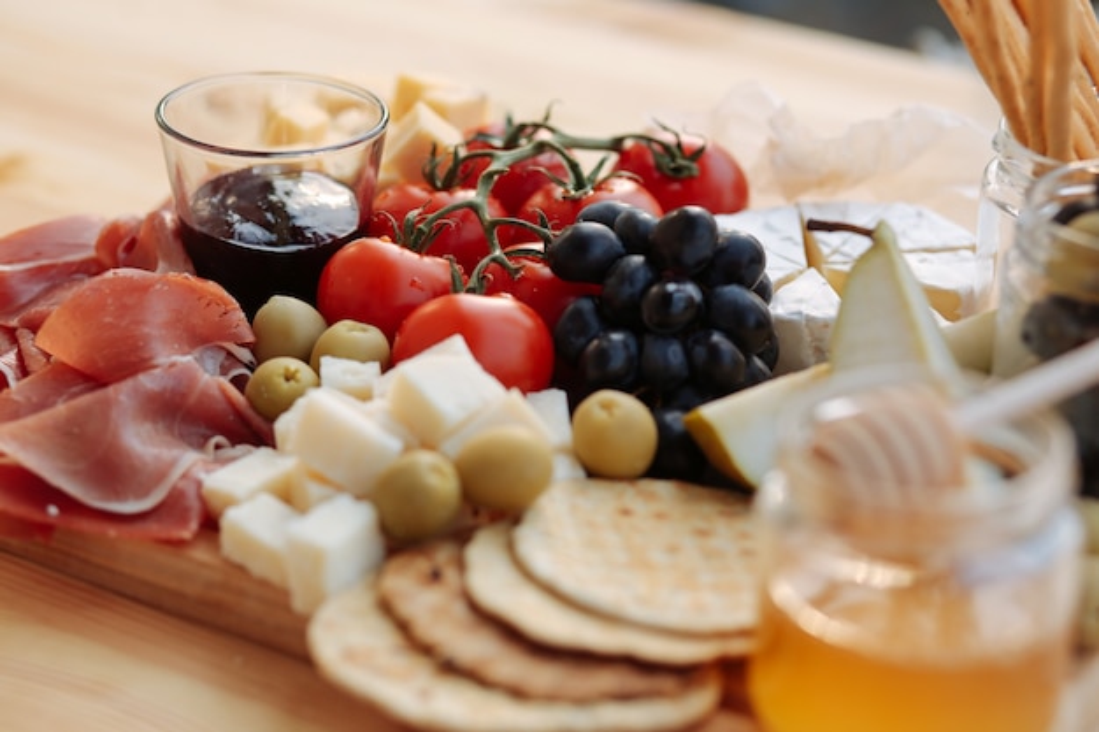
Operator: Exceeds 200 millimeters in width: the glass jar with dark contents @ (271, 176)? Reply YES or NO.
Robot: NO.
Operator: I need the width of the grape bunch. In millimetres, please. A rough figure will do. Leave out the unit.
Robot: 57
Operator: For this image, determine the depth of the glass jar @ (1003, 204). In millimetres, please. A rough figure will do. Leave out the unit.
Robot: 619
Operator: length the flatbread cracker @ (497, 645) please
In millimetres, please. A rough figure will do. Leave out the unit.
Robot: 70
